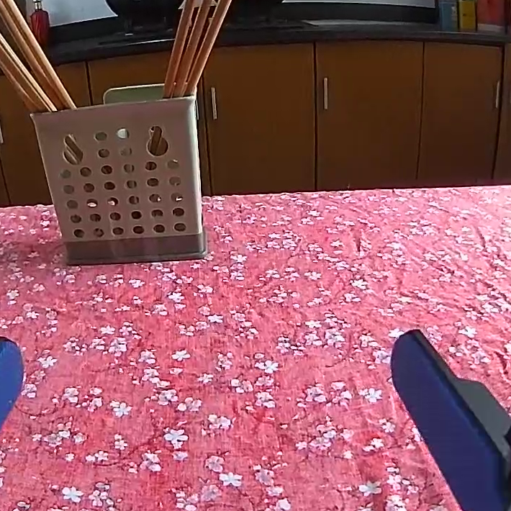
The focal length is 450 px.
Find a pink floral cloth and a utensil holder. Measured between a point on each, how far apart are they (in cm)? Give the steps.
Pink floral cloth: at (206, 485), depth ~ 19.2 cm
Utensil holder: at (127, 202), depth ~ 37.2 cm
Difference across the image ~ 15.9 cm
Depth difference = 37.2 - 19.2 = 18.0 cm
Straight-line distance = sqrt(difference across the image**2 + depth difference**2) = sqrt(15.9**2 + 18.0**2) = 24.0 cm
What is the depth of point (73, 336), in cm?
30.4
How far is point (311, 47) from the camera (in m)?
1.393
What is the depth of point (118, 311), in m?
0.328
